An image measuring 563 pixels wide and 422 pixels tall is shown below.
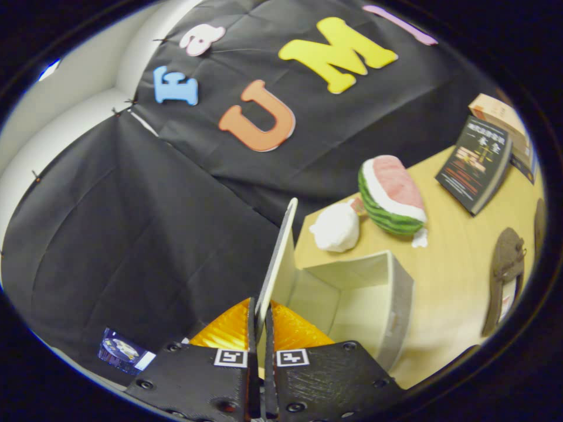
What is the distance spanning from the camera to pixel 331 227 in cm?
54.8

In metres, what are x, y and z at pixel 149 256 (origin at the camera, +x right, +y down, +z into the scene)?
(-0.599, 0.238, 0.684)

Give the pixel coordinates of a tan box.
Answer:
(501,114)

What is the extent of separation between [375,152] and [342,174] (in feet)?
0.615

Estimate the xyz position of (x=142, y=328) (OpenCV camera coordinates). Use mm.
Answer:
(-650, 650, 526)

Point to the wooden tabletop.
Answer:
[448,275]

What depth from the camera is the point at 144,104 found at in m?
0.736

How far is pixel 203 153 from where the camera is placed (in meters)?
0.903

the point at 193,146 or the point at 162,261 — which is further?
the point at 193,146

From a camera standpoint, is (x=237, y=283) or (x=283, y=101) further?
(x=237, y=283)

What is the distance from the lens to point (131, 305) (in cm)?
54.6

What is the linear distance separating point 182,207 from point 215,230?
0.215m

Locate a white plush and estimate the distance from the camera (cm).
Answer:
(335, 228), 53.1 cm

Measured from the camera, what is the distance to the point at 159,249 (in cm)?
72.1

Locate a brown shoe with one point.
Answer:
[505, 270]

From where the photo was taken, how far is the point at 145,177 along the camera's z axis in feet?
2.520

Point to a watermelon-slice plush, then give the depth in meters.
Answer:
[393,196], 0.387 meters

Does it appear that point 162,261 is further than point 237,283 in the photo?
No

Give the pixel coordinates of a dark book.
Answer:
(475, 160)

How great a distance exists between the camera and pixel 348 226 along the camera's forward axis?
1.667ft

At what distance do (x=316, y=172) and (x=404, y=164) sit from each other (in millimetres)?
386

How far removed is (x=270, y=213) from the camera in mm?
1063

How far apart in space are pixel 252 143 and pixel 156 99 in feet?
2.301
